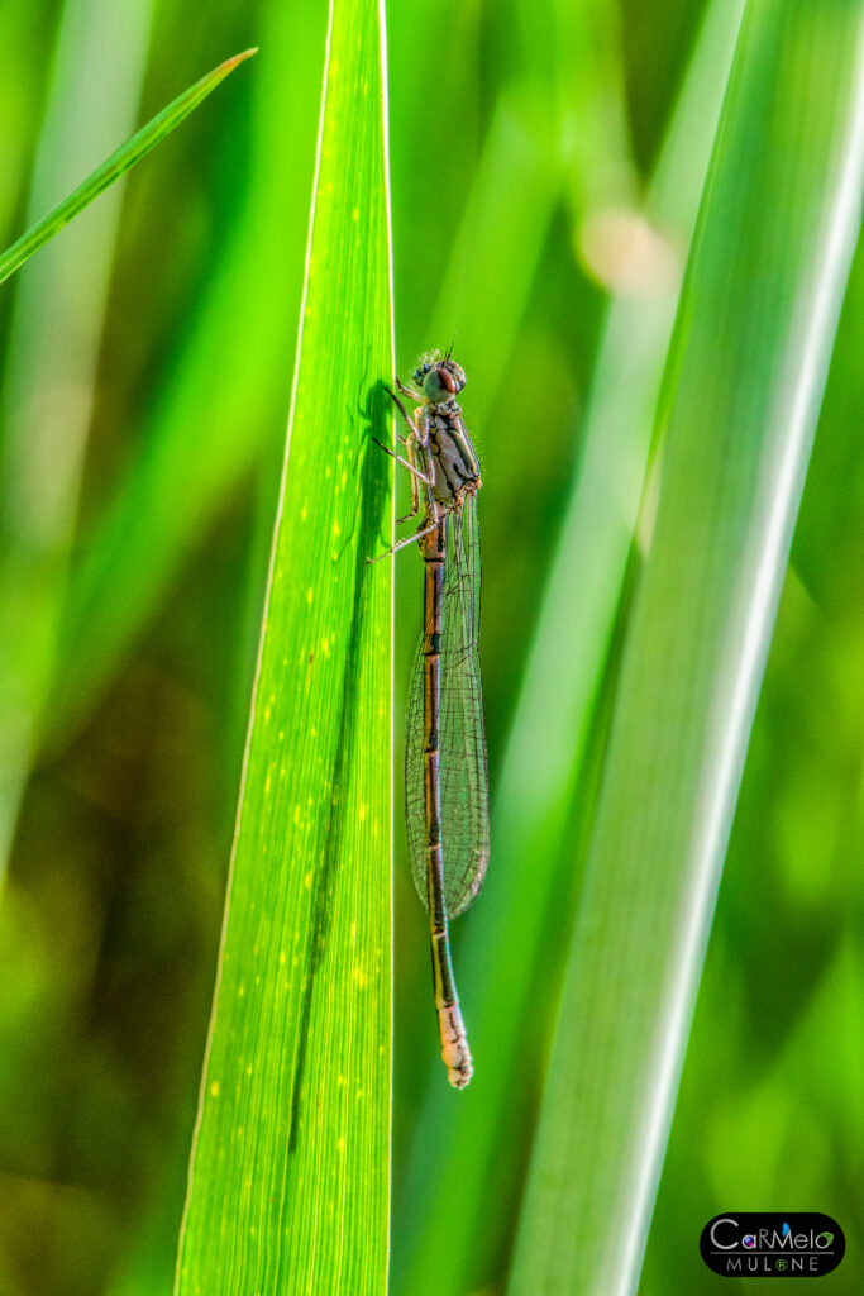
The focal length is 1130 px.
What is the maximum extent of the damselfly near 444,684 in inches? Return JSON.
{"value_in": 1.3}

